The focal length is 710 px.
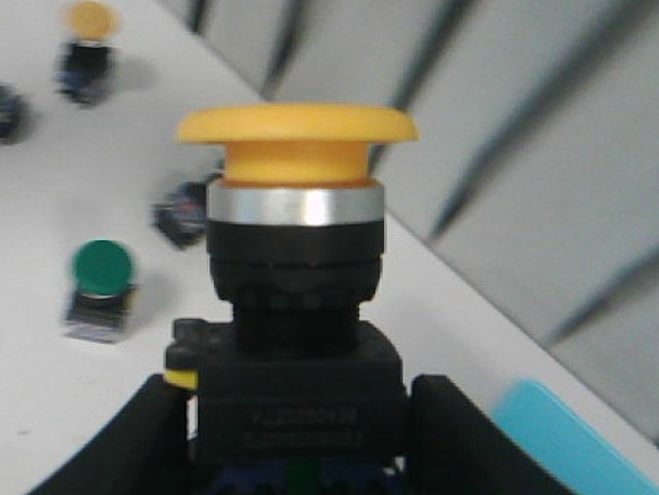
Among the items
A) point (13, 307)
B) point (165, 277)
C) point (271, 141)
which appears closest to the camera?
point (271, 141)

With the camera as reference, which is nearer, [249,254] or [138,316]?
[249,254]

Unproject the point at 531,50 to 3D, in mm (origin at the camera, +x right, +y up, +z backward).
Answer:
(121, 118, -438)

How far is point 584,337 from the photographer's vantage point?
553 mm

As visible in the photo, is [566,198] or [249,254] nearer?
[249,254]

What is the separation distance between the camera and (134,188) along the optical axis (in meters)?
0.557

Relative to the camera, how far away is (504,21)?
433mm

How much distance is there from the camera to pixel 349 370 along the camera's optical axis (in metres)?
0.108

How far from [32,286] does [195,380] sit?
42.0cm

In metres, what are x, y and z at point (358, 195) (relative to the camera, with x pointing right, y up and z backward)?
(0.004, 0.008, -0.109)

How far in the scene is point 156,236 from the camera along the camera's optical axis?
540mm

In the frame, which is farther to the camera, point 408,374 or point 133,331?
point 408,374

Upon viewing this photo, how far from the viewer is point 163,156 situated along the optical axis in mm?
584

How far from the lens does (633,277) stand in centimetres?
49.3

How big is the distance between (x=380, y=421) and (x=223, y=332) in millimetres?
30

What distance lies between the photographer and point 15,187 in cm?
52.1

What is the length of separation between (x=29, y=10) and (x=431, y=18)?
1.179ft

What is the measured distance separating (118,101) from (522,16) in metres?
0.338

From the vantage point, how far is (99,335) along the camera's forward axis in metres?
0.470

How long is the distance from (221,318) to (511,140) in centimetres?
23.9

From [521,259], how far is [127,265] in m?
0.289

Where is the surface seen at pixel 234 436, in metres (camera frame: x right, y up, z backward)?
(-0.014, -0.028, -0.107)

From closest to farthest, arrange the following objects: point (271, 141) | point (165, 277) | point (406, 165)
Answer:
point (271, 141), point (165, 277), point (406, 165)
